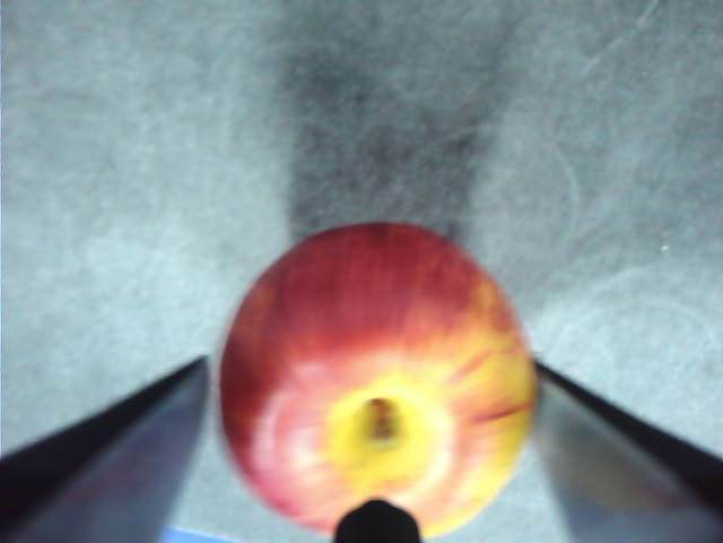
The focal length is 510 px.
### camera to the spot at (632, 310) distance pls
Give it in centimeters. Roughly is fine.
16 centimeters

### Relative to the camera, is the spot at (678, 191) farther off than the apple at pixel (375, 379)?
yes

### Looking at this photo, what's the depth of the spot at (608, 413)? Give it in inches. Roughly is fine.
4 inches

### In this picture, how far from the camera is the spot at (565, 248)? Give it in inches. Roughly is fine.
6 inches

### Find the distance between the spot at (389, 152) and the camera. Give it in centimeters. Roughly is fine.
14 centimeters

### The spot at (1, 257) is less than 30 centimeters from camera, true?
yes

